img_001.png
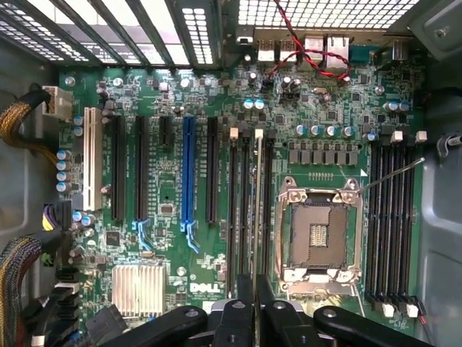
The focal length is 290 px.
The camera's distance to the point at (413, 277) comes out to 0.253 metres.
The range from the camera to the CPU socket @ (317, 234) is 0.252 metres.
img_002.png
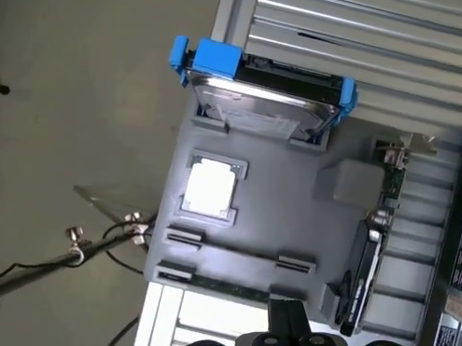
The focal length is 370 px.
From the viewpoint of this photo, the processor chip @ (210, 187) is 0.353 metres away.
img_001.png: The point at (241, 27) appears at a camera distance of 0.212 metres.
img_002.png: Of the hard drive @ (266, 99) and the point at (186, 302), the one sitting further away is the point at (186, 302).
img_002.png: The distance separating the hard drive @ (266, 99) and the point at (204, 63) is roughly 0.043 metres.
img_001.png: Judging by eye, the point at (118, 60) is 0.235 metres from the camera.
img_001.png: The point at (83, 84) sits 0.247 metres from the camera.
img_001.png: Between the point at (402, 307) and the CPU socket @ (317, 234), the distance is 0.092 metres.
